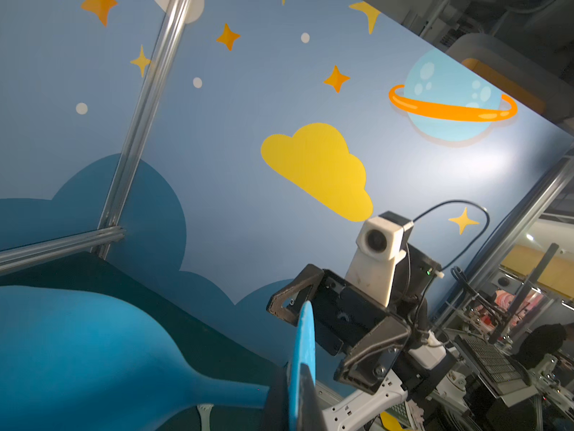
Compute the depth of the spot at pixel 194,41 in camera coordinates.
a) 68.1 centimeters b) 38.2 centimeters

a)

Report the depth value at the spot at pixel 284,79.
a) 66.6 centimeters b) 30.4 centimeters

a)

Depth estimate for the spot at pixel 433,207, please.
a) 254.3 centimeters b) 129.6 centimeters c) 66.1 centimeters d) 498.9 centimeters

c)

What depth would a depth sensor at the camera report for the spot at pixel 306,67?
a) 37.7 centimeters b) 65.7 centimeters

b)

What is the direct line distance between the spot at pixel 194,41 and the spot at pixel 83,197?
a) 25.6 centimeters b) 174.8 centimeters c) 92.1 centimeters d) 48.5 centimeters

d)

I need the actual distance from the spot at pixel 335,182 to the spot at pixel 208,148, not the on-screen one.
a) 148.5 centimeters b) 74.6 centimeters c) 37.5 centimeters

c)

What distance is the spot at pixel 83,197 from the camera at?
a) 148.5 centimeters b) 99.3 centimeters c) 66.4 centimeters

c)

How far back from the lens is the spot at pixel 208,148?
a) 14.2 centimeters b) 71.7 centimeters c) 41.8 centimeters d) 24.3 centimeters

b)

